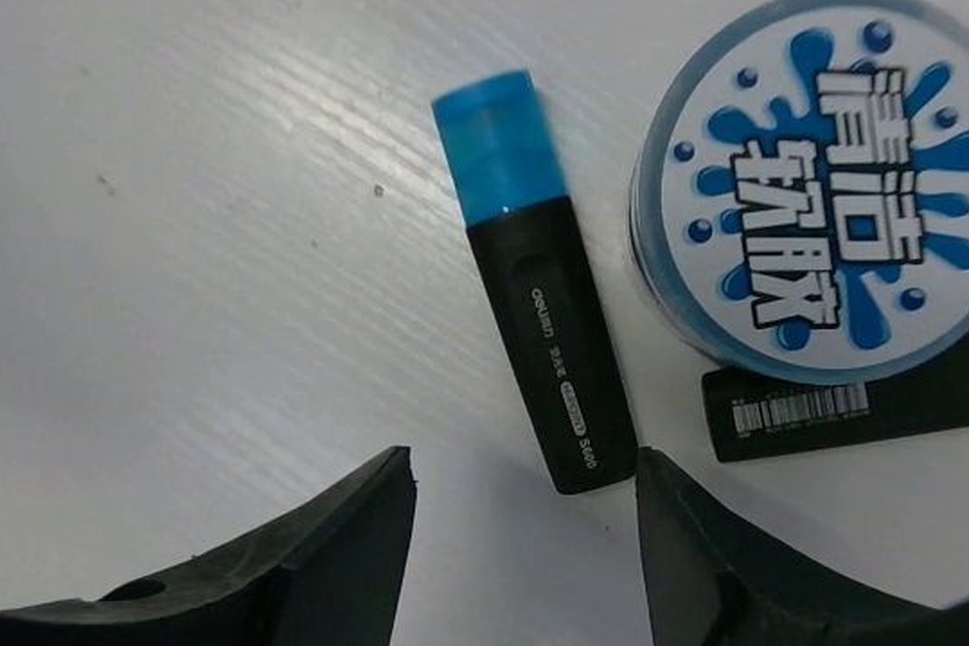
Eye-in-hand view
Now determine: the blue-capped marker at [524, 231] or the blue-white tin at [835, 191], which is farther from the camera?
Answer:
the blue-capped marker
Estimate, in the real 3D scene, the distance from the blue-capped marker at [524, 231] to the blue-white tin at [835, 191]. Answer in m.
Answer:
0.077 m
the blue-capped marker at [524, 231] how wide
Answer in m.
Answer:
0.026 m
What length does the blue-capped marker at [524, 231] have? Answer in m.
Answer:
0.103 m
